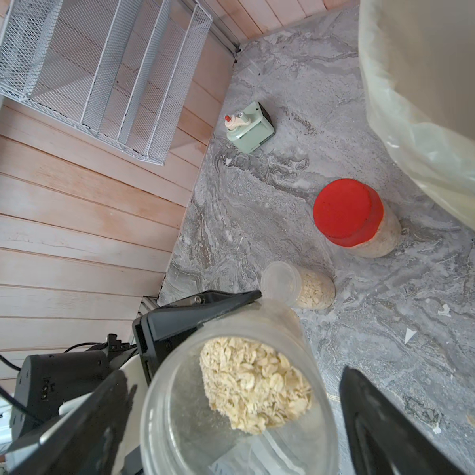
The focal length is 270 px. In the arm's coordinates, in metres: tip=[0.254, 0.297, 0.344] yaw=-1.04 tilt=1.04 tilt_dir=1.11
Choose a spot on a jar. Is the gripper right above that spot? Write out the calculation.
Jar: pixel (293, 284)
Going straight down, the gripper lands at: (425, 351)
Error right in the picture ~ -0.103 m
Error up in the picture ~ 0.072 m
Picture right, in the arm's axes = (cos(yaw), sin(yaw)) = (cos(-1.04), sin(-1.04)) = (0.506, -0.862)
Picture up, in the arm's axes = (-sin(yaw), cos(yaw)) = (0.862, 0.506)
Move = error right * picture right + error up * picture up = -0.103 * (0.506, -0.862) + 0.072 * (0.862, 0.506) = (0.010, 0.125) m
Target = tip + move = (0.254, 0.297) + (0.010, 0.125) = (0.264, 0.422) m
Length of the move = sqrt(0.010**2 + 0.125**2) = 0.125 m
Lined up (within 0.02 m)? 0.125 >= 0.02, so no
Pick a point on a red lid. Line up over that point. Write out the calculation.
Red lid: pixel (349, 210)
Going straight down, the gripper lands at: (425, 351)
Error right in the picture ~ -0.020 m
Error up in the picture ~ 0.134 m
Picture right, in the arm's axes = (cos(yaw), sin(yaw)) = (cos(-1.04), sin(-1.04)) = (0.506, -0.862)
Picture up, in the arm's axes = (-sin(yaw), cos(yaw)) = (0.862, 0.506)
Move = error right * picture right + error up * picture up = -0.020 * (0.506, -0.862) + 0.134 * (0.862, 0.506) = (0.105, 0.085) m
Target = tip + move = (0.254, 0.297) + (0.105, 0.085) = (0.359, 0.382) m
Length of the move = sqrt(0.105**2 + 0.085**2) = 0.135 m
Lined up before moving (within 0.02 m)? 0.135 >= 0.02, so no
